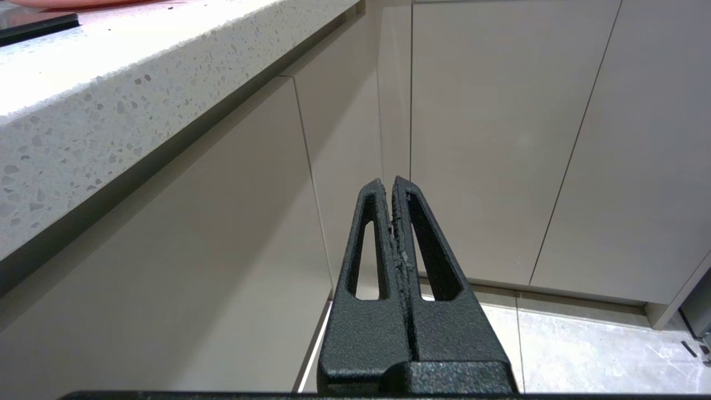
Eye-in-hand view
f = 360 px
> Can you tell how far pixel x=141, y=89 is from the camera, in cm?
16.4 centimeters
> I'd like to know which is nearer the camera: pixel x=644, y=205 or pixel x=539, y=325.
pixel x=644, y=205
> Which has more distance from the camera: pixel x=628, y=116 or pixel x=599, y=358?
pixel x=599, y=358
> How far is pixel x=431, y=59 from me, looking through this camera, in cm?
65.7 centimeters
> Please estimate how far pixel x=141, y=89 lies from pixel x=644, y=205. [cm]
91.0 centimeters
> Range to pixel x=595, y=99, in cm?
63.3 centimeters
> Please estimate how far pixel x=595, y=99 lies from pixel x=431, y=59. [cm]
29.9 centimeters
